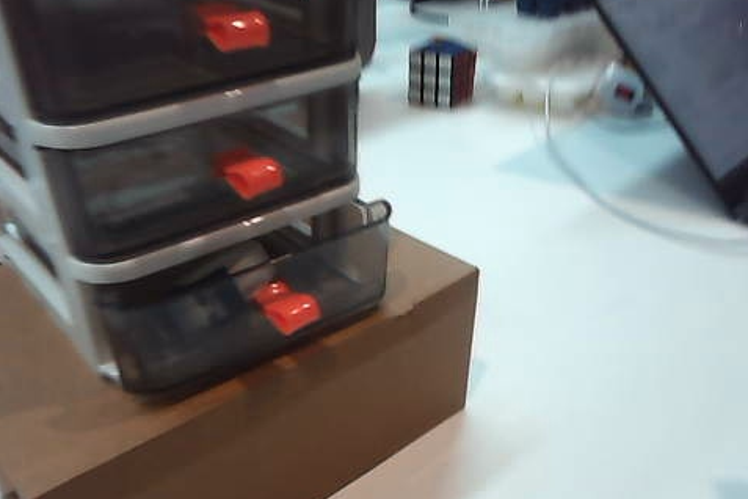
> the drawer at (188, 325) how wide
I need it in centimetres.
4.7 centimetres.
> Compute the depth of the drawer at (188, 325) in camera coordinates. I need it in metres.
0.272 metres.
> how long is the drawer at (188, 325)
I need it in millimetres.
122 millimetres.
